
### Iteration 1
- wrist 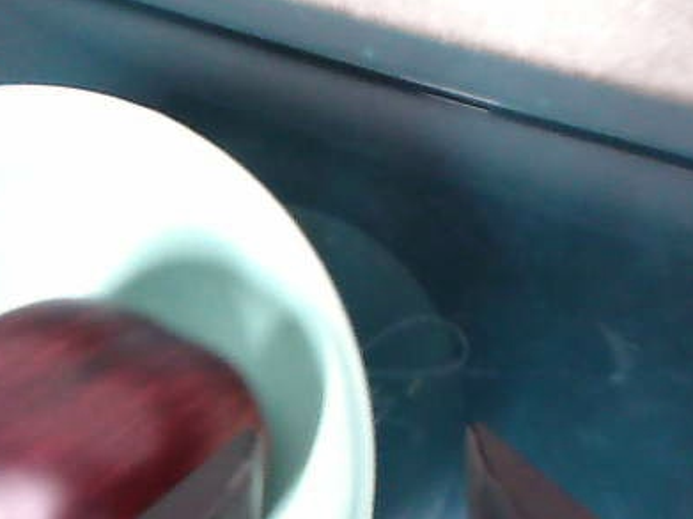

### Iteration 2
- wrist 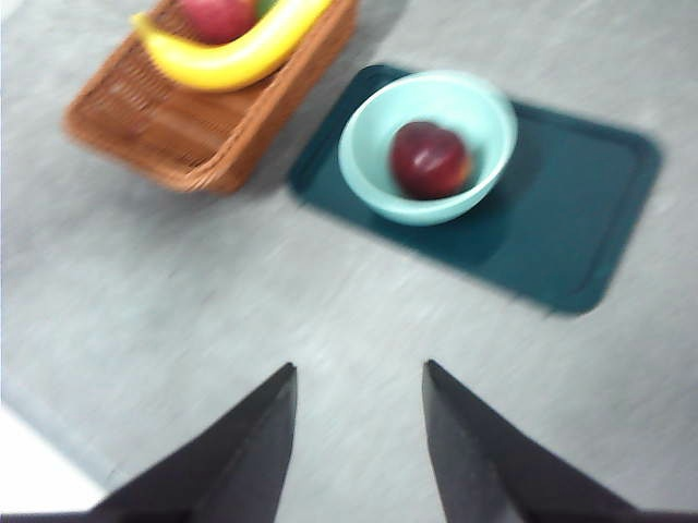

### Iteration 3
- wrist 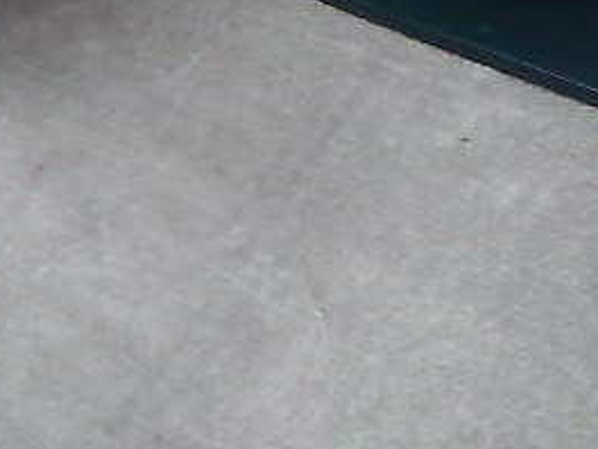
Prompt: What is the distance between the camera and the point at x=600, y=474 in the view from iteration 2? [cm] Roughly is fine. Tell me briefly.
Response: It's roughly 29 cm from the lens.

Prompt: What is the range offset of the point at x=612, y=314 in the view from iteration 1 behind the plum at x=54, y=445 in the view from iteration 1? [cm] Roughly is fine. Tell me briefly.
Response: 4 cm behind.

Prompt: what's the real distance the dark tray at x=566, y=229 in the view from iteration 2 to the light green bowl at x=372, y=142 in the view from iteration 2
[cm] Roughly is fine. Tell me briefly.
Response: Approximately 16 cm.

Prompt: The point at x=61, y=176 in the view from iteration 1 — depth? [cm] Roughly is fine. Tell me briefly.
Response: It's about 15 cm away.

